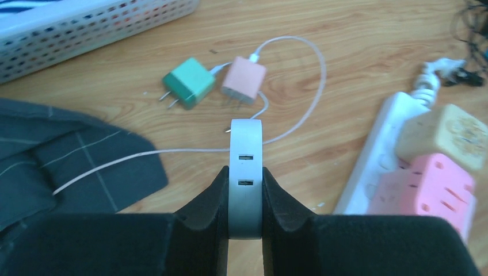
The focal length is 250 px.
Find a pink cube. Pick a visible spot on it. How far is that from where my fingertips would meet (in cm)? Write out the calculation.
Where the fingertips would meet: pixel (247, 171), depth ≈ 14.9 cm
Pink cube: pixel (244, 77), depth ≈ 28.5 cm
Forward = object depth − fingertip depth = 28.5 − 14.9 = 13.6 cm
Right of the fingertips ≈ -0.3 cm
Down from the fingertips ≈ -9.0 cm
Distance = √(forward² + right² + down²) = √(13.6² + (-0.3)² + (-9.0)²) = 16.3 cm
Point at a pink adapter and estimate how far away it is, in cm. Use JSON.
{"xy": [427, 189], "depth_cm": 19.7}
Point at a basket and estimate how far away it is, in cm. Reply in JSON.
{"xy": [51, 33], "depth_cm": 21.1}
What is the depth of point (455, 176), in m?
0.208
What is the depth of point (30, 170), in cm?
22.8
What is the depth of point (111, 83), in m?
0.282
